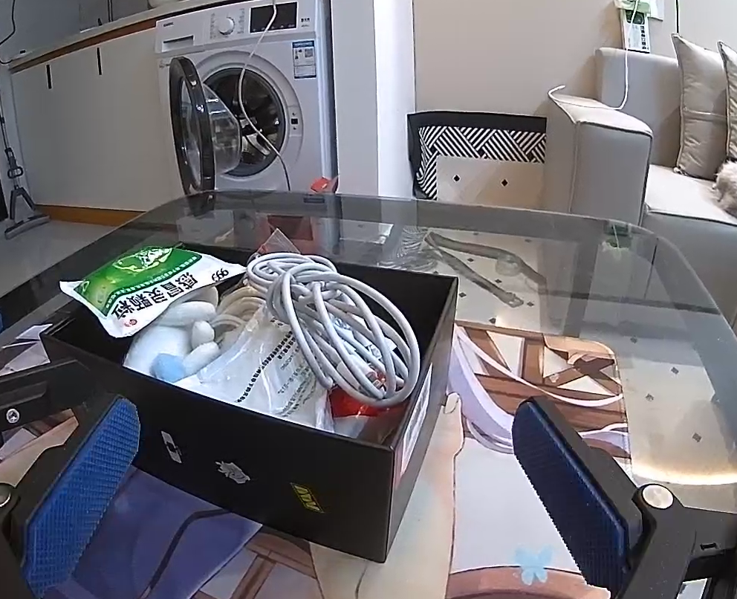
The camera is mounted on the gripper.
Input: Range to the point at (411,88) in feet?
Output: 5.2
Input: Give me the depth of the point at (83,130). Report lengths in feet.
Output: 5.3
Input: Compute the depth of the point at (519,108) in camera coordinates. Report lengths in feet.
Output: 5.1
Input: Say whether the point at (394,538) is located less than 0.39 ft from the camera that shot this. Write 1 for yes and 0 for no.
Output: 0
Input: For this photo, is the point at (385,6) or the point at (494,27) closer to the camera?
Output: point at (385,6)
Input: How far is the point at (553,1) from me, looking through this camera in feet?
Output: 4.3
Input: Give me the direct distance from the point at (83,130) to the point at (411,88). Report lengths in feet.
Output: 4.7
